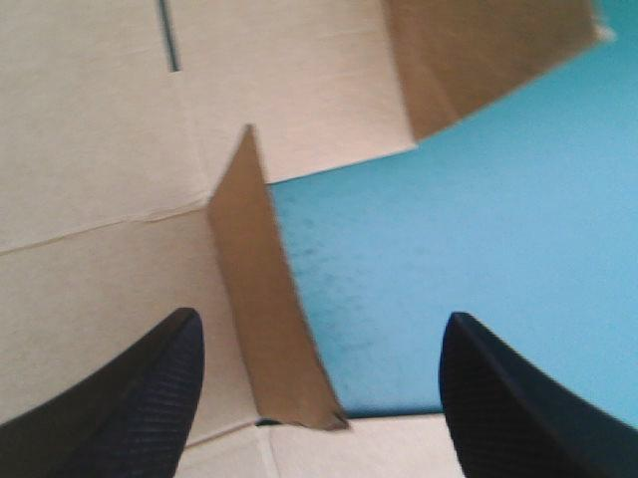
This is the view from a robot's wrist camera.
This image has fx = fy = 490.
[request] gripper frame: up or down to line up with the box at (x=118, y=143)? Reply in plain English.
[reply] For pointing at the box at (x=118, y=143), the required vertical shift in the tool frame is up.
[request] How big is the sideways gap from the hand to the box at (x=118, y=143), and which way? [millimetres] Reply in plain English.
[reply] Measured left/right from the fingertips, the box at (x=118, y=143) sits 91mm left.
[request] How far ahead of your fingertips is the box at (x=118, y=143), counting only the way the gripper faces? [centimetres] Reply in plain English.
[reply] Along the tool axis, the box at (x=118, y=143) sits beyond the tool tip by 12cm.
